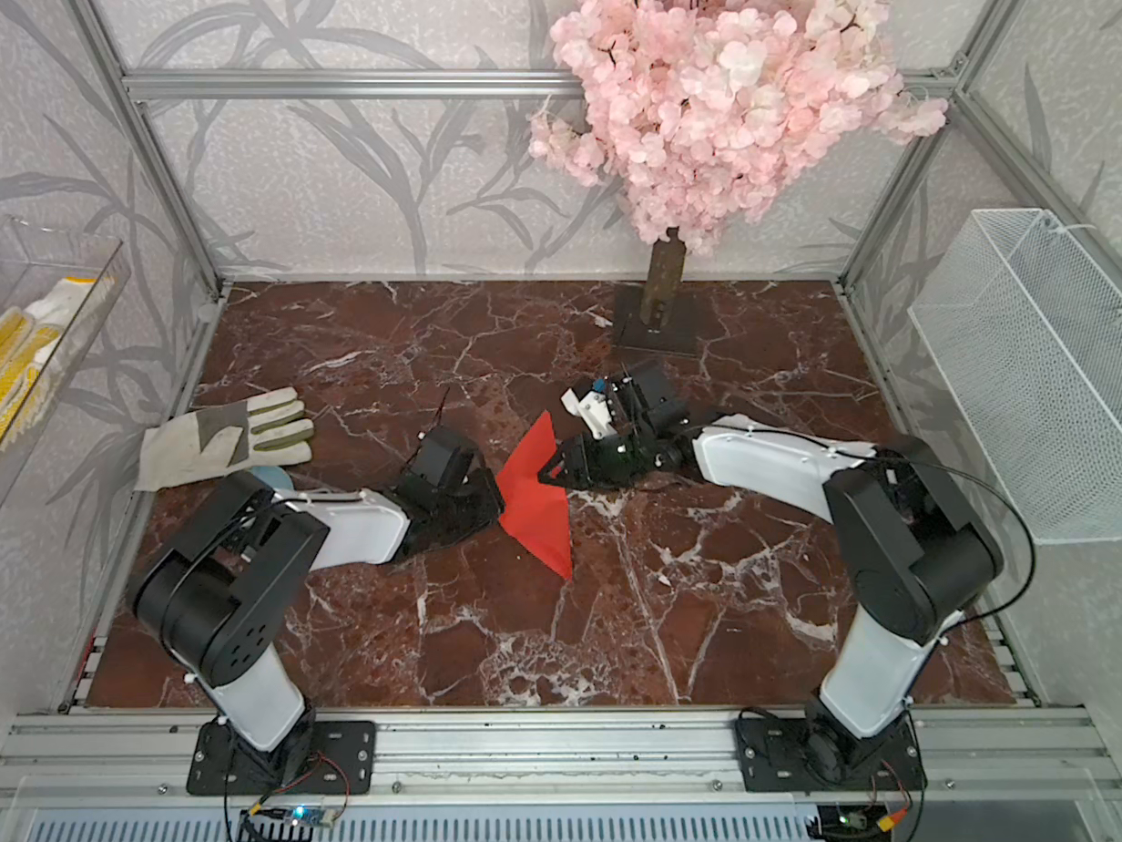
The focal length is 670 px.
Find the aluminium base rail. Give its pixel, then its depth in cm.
(47, 760), 76.9 cm
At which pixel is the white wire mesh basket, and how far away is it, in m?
(1084, 413), 0.635 m
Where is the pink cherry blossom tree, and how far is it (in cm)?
(717, 78), 61.0 cm
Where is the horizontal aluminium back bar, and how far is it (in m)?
(147, 86), 0.954 m
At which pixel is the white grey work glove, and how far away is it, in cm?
(270, 429), 101.9 cm
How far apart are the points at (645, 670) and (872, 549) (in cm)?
41.7
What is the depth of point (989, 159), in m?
0.898
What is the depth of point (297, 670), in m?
0.817
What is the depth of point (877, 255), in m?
1.193
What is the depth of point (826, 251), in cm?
124.1
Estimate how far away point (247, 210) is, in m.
1.159
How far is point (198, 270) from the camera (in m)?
1.223
